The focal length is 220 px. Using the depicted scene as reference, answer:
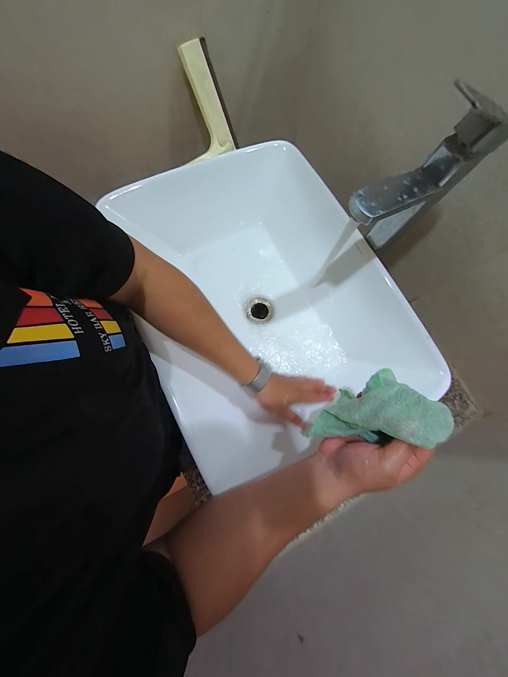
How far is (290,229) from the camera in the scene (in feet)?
1.579

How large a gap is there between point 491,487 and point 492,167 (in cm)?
43.9

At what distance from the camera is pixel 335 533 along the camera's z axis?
367 millimetres

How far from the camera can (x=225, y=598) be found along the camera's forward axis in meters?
0.219

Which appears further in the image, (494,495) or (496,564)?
(494,495)

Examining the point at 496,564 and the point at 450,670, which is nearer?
the point at 450,670

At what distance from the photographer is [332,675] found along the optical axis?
21.3cm

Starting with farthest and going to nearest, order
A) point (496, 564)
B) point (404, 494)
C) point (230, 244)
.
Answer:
point (230, 244)
point (404, 494)
point (496, 564)

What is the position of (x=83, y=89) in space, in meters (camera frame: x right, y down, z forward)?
(-0.285, -0.414, 0.362)

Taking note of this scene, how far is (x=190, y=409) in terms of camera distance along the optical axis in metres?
0.332

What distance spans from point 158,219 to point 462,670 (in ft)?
2.241

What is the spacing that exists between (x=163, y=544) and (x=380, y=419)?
28.1cm

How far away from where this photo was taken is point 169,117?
0.435 m

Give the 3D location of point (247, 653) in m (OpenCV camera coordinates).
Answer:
(-0.008, 0.385, 0.265)

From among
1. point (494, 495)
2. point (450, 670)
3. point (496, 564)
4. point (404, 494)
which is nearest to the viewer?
point (450, 670)

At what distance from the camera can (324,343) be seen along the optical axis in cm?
44.8

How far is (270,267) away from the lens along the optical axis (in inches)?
18.90

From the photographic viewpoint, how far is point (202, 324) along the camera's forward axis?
283 mm

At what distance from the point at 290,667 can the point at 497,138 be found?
2.024ft

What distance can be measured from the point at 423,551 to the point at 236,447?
0.270 m

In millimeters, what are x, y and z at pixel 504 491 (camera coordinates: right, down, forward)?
(335, 204, 290)

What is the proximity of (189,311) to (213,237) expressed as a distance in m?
0.287
